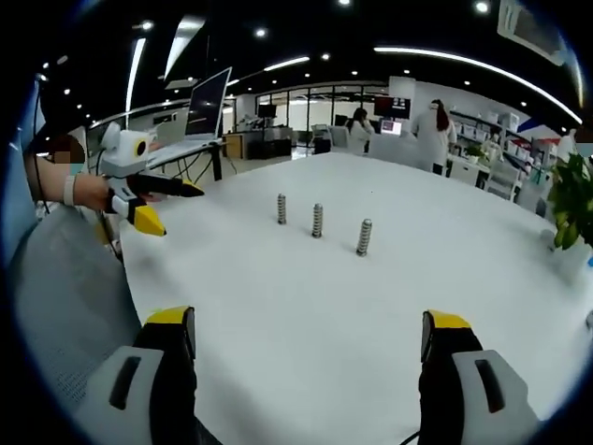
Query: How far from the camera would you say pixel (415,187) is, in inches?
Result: about 23.9 inches
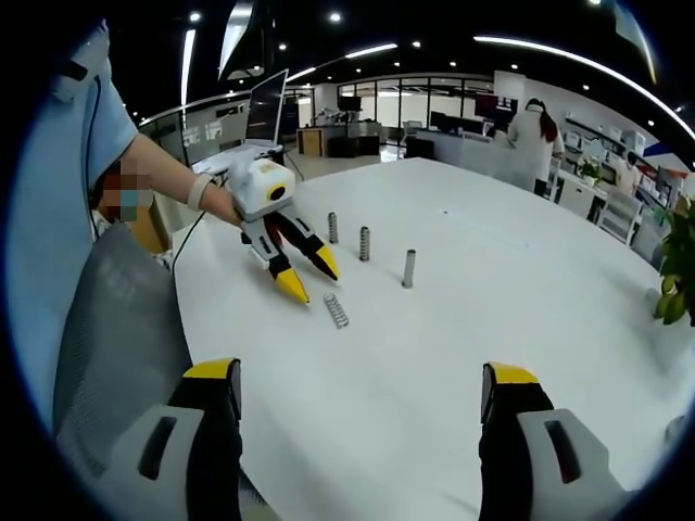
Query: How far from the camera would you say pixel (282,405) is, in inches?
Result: about 7.4 inches
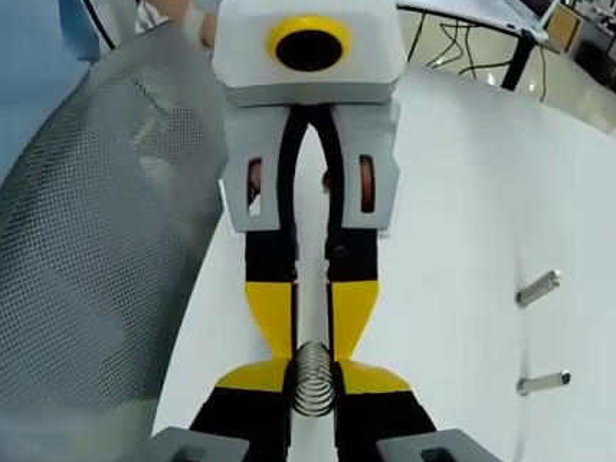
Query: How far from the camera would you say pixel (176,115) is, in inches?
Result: about 10.3 inches
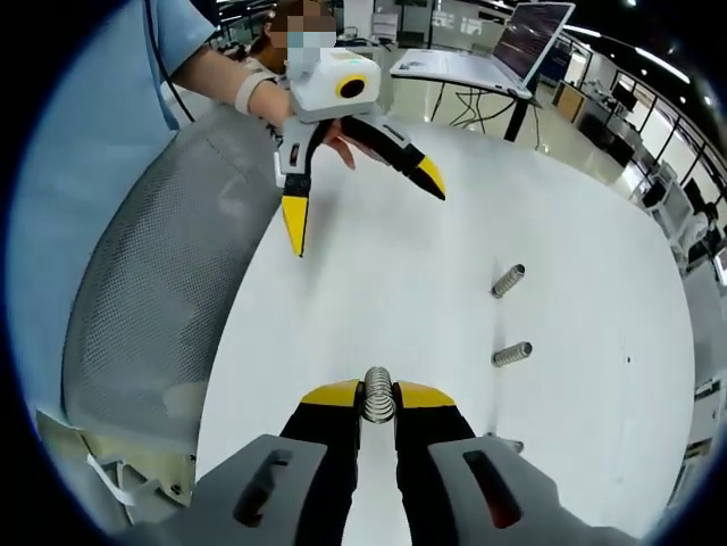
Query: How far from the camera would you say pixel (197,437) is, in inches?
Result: about 6.8 inches
